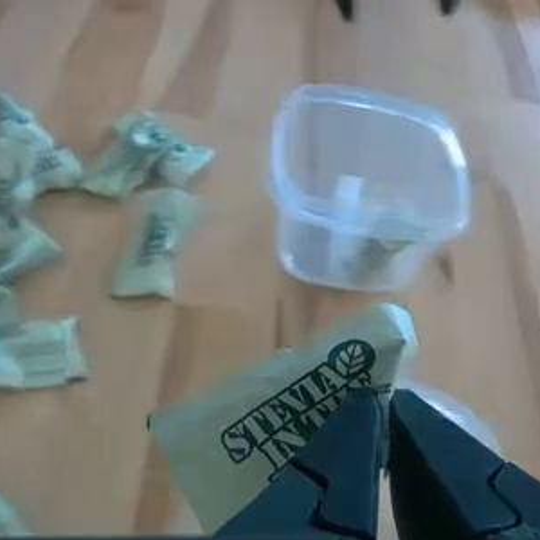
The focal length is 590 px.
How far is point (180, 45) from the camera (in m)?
0.359
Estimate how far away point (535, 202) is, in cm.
34.3
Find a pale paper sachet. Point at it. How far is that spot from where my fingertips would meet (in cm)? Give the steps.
Where the fingertips would meet: at (396, 421), depth ≈ 10.9 cm
Pale paper sachet: at (231, 432), depth ≈ 10.7 cm
Forward = object depth − fingertip depth = 10.7 − 10.9 = -0.2 cm
Right of the fingertips ≈ -3.0 cm
Down from the fingertips ≈ 0.2 cm
Total distance = √(forward² + right² + down²) = √((-0.2)² + (-3.0)² + 0.2²) = 3.0 cm
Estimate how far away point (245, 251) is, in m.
0.277
